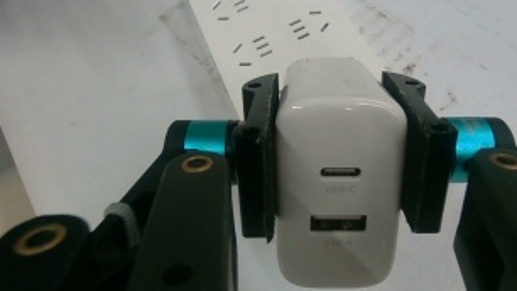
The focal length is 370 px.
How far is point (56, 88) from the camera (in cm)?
27.7
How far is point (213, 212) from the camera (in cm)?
6.3
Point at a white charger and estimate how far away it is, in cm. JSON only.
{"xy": [342, 122], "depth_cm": 8.7}
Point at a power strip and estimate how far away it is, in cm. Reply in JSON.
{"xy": [272, 19], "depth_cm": 23.4}
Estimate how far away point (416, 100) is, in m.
0.099
